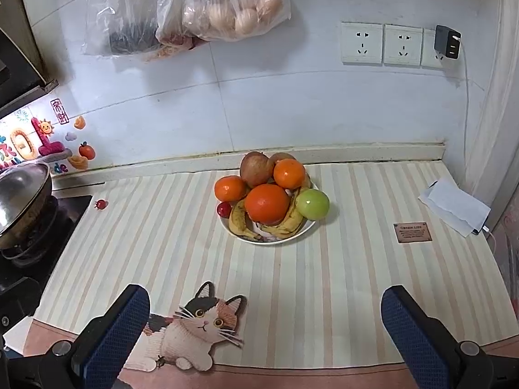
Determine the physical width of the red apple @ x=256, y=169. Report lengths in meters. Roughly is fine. 0.06 m
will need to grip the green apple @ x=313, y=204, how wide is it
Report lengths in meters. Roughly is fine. 0.06 m
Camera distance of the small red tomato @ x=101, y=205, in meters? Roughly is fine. 0.69 m
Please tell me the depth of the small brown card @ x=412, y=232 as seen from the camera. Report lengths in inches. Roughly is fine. 20 in
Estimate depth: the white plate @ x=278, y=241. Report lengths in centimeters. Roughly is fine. 49 cm
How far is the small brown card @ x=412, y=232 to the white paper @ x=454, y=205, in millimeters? 128 mm
